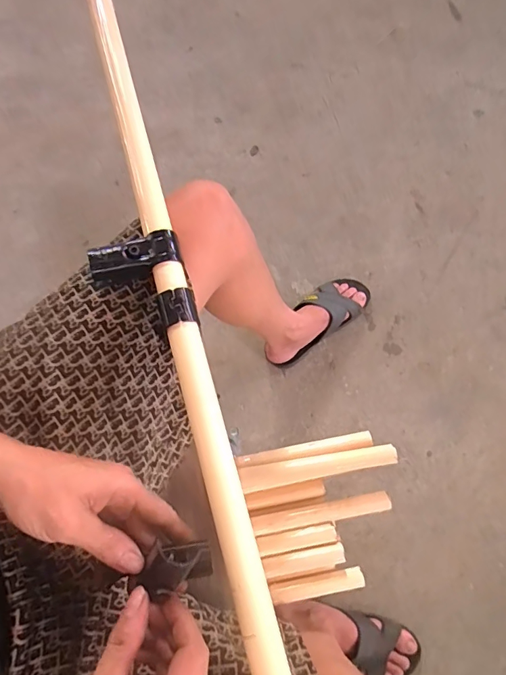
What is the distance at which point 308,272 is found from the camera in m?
0.969

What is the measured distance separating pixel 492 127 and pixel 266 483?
1.015 metres

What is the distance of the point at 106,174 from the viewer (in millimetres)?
1026

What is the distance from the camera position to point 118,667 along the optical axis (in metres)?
0.277

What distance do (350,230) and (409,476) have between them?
0.516 metres

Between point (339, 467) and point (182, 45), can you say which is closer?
point (339, 467)

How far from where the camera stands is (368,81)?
1112mm

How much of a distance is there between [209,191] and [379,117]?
0.824 meters

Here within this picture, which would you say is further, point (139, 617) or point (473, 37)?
point (473, 37)

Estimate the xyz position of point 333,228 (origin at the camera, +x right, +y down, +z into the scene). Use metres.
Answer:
(0.179, -0.242, 0.987)

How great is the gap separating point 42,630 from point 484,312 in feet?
3.068

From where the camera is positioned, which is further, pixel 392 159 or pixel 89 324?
pixel 392 159

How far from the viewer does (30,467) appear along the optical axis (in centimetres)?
30.9

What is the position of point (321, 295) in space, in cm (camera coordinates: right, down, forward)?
(14.0, -8.6, 90.8)

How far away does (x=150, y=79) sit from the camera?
1118 millimetres

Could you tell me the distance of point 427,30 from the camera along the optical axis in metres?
1.168

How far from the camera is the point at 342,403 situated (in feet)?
2.914

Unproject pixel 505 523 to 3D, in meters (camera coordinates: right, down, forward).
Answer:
(0.465, 0.342, 0.821)

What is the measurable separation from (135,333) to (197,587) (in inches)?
12.44

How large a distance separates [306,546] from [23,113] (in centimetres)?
115.2

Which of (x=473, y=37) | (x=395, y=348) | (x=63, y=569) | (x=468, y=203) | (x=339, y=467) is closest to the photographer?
(x=63, y=569)

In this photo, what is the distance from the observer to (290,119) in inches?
43.03

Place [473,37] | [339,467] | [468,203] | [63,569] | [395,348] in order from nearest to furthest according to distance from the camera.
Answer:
1. [63,569]
2. [339,467]
3. [395,348]
4. [468,203]
5. [473,37]
